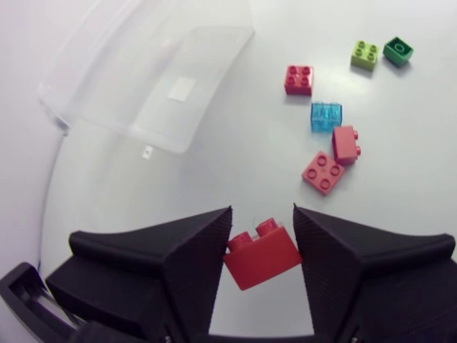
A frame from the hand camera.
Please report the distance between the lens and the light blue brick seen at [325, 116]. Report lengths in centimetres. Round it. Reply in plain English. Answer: It's about 20 cm away.
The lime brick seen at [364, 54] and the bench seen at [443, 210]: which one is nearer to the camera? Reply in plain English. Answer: That's the bench.
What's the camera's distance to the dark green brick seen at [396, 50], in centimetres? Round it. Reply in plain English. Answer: That's 22 cm.
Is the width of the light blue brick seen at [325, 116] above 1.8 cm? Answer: yes
